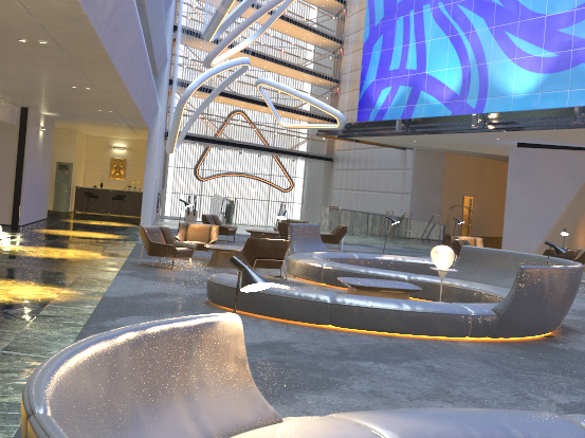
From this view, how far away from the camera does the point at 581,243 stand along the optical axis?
42.6 metres

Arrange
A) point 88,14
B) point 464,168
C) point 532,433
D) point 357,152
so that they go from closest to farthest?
point 532,433 < point 88,14 < point 464,168 < point 357,152

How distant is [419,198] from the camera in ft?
157

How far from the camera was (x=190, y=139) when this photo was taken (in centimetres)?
4640

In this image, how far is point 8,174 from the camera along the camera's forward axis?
86.8 ft

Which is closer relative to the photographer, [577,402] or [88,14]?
[577,402]

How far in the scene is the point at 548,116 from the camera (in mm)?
28549

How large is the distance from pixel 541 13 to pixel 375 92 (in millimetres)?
11003

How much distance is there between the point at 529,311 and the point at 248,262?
6.51m

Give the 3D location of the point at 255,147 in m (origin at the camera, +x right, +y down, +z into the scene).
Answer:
(-2.09, -4.01, 52.52)

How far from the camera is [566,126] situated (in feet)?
95.0

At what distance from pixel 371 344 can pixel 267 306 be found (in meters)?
1.74

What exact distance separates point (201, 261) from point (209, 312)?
25.3 ft

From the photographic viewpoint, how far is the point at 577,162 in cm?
3435

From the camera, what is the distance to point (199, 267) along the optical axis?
18.7 m

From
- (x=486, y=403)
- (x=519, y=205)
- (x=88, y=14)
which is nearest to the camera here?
(x=486, y=403)

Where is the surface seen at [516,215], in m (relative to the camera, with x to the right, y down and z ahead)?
(8.18, -0.16, 35.12)

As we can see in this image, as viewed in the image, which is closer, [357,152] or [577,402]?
[577,402]

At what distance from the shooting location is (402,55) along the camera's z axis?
3949cm

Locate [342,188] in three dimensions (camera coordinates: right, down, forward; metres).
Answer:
(3.10, -1.91, 59.39)

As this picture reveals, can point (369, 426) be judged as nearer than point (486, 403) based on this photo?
Yes

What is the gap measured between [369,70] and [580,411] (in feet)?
114

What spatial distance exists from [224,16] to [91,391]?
78.9 ft
